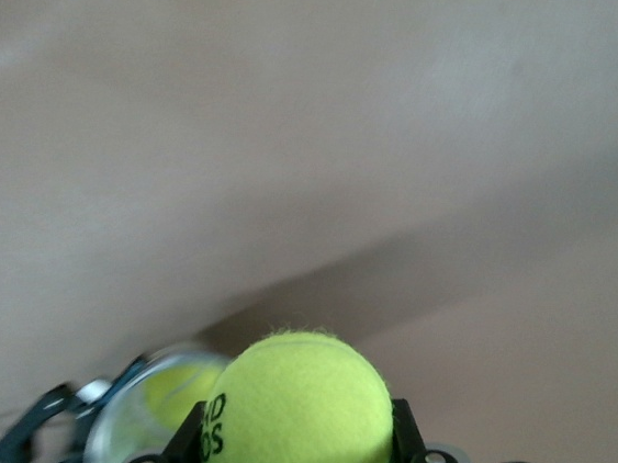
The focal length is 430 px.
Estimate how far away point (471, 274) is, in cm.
37.9
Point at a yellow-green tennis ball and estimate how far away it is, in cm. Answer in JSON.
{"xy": [299, 418], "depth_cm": 12.0}
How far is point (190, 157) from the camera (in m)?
0.36
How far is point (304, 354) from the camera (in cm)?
13.5
